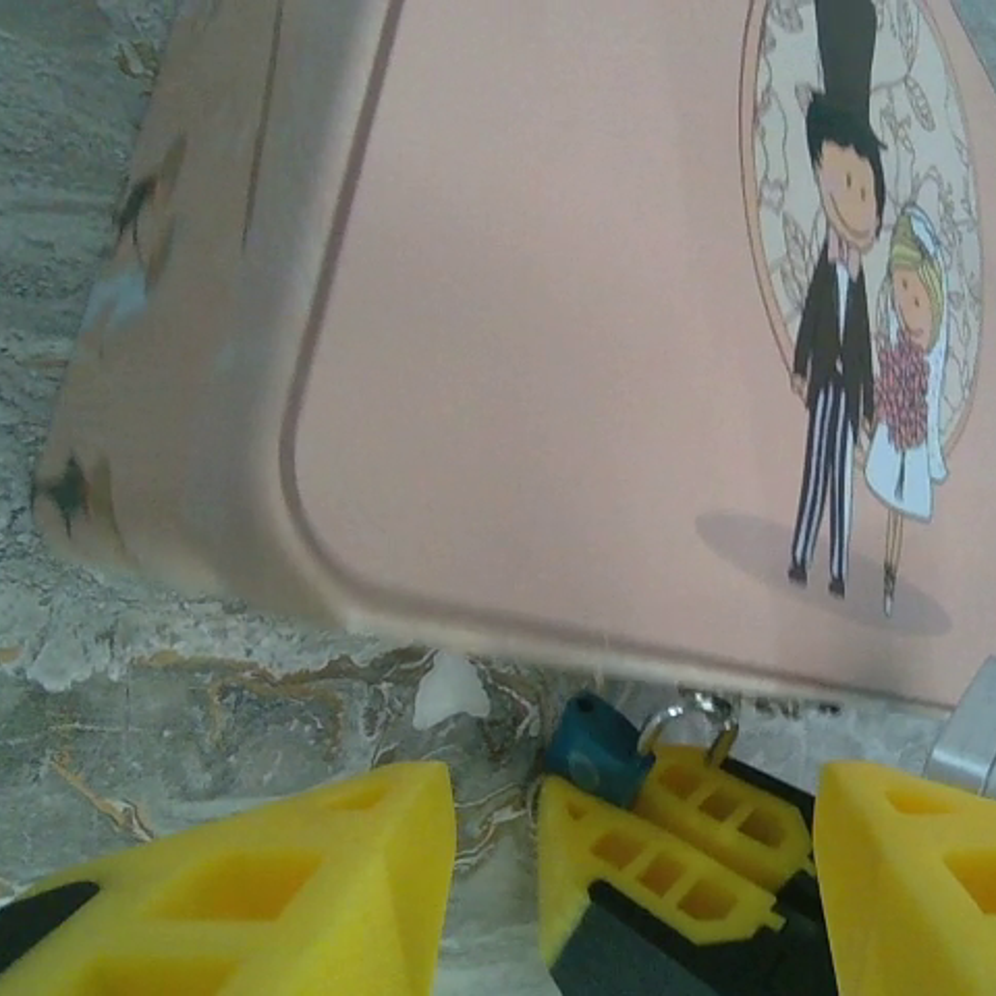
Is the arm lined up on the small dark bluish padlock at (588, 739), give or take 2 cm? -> No
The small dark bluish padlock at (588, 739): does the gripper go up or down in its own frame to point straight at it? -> Down
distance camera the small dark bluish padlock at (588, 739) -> 17.2 cm
